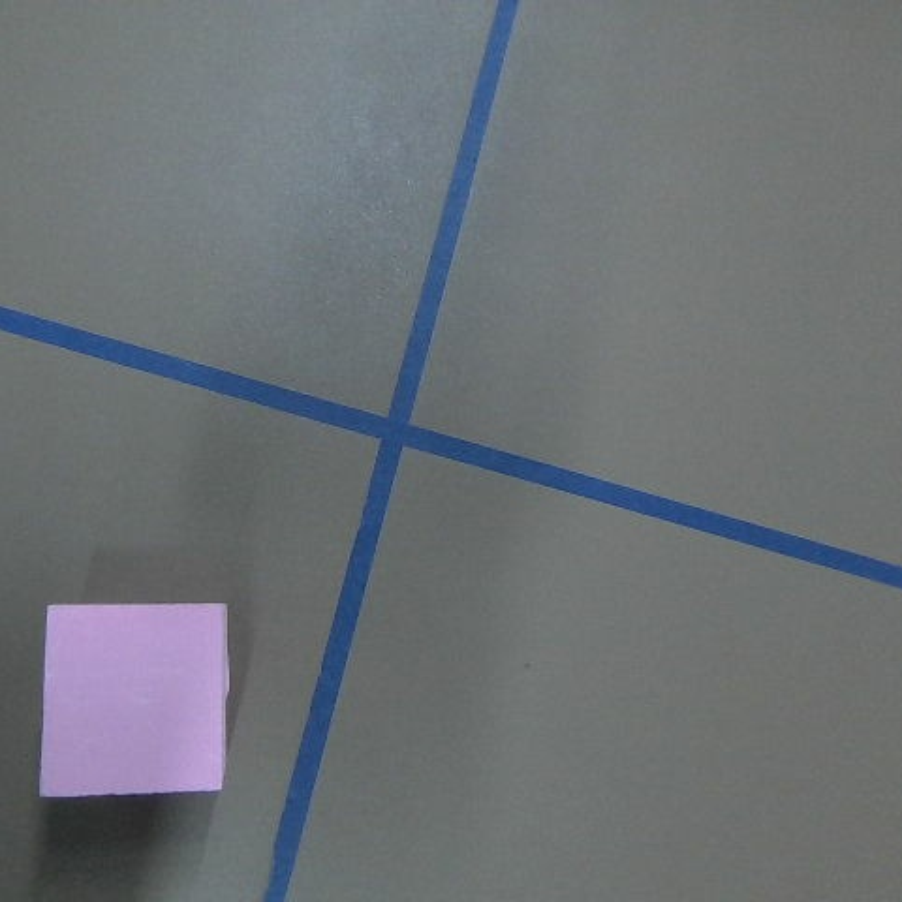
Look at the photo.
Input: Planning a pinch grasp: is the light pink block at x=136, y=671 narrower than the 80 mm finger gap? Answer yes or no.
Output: Yes
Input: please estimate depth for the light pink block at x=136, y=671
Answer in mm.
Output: About 297 mm from the camera.
